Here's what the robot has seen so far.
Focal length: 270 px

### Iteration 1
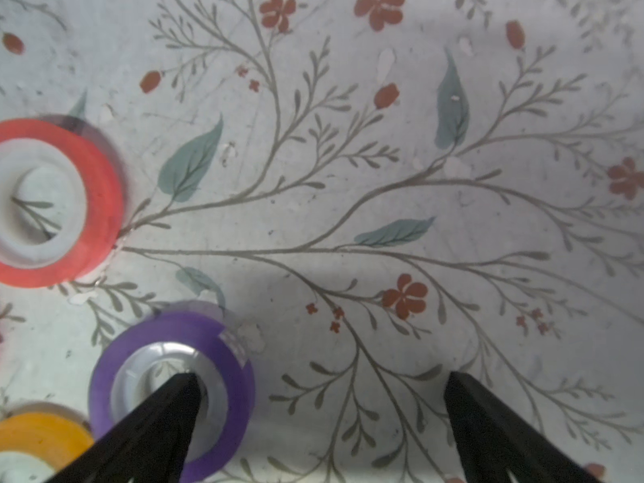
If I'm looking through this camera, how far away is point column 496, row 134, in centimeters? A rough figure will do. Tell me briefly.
Somewhere near 10 centimetres.

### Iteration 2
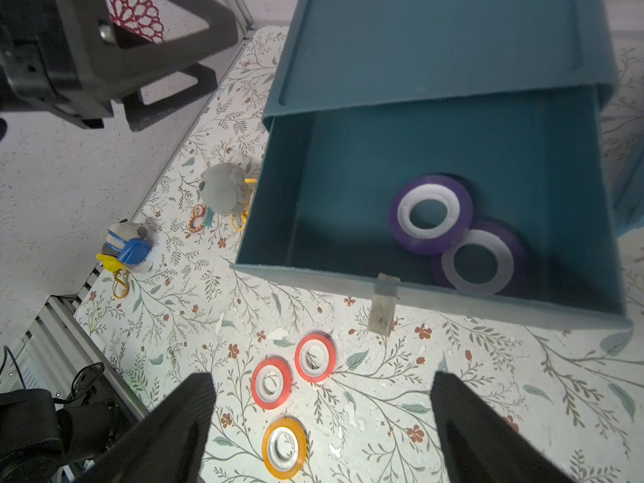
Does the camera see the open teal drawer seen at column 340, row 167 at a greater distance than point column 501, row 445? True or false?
True
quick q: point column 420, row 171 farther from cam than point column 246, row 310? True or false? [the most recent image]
False

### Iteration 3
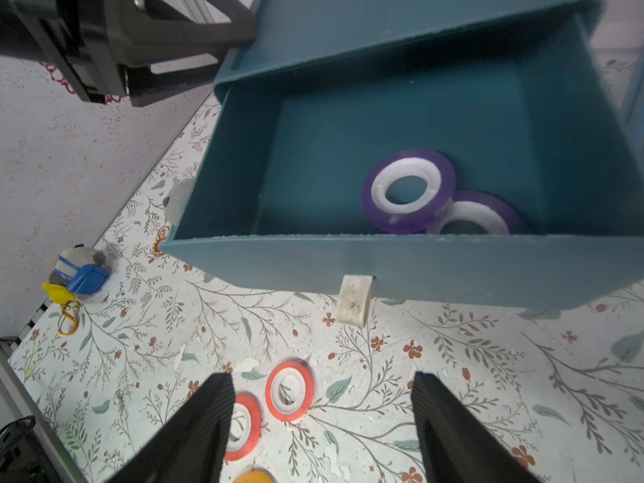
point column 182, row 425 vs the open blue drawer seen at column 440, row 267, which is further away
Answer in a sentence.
I think the open blue drawer seen at column 440, row 267.
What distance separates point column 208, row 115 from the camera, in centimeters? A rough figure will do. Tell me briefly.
Approximately 59 centimetres.
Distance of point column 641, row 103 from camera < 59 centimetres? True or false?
True
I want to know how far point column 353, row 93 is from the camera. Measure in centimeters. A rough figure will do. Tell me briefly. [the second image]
Roughly 17 centimetres.
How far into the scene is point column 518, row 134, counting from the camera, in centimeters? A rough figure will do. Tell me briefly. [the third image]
Estimated at 16 centimetres.
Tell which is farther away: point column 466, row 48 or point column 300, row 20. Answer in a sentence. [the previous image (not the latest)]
Point column 300, row 20 is the more distant one.
